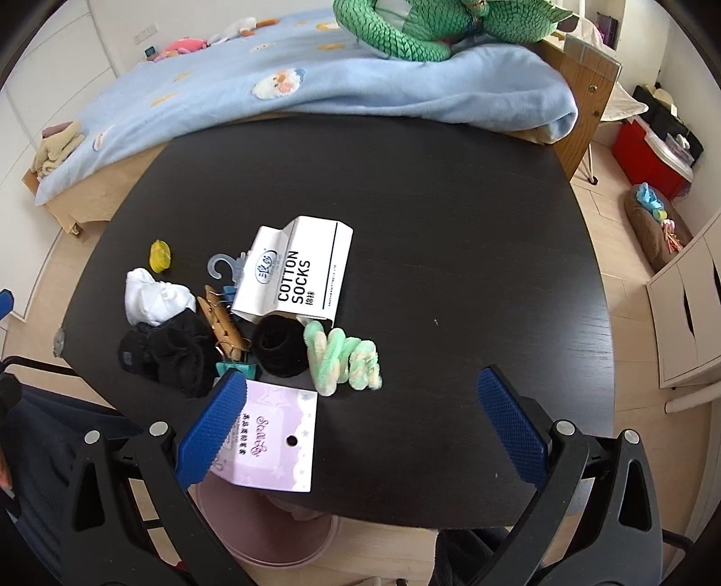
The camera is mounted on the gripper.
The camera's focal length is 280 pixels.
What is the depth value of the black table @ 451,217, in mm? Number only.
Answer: 213
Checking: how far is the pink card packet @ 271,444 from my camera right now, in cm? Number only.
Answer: 13.3
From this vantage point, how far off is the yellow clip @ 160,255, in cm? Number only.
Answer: 20.3
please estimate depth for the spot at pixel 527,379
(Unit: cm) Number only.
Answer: 15.0
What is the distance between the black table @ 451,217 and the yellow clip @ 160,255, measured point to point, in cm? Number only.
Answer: 25.7
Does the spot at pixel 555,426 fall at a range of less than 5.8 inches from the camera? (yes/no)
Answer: yes
